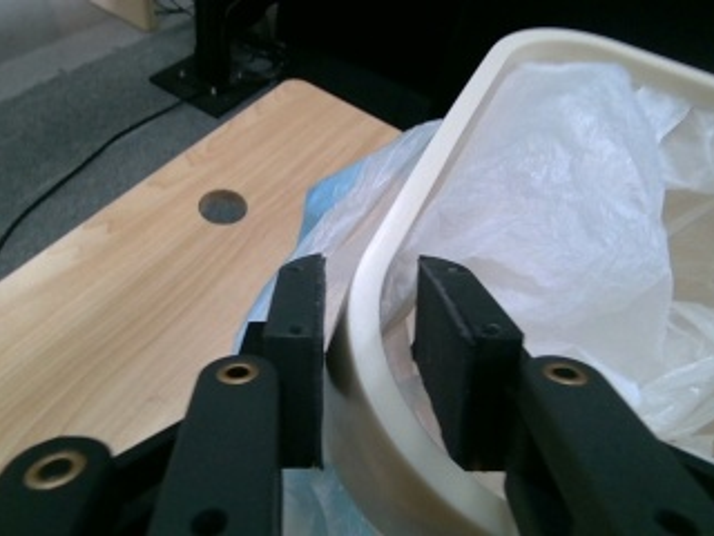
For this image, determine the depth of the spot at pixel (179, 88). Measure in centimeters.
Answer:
159.3
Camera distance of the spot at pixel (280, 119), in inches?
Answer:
23.4
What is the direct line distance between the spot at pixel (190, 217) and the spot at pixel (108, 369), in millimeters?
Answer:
170
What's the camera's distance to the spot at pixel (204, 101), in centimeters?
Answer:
158.0
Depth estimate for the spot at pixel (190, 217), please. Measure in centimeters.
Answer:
47.3
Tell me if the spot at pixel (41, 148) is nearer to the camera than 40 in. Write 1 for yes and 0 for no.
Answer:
0
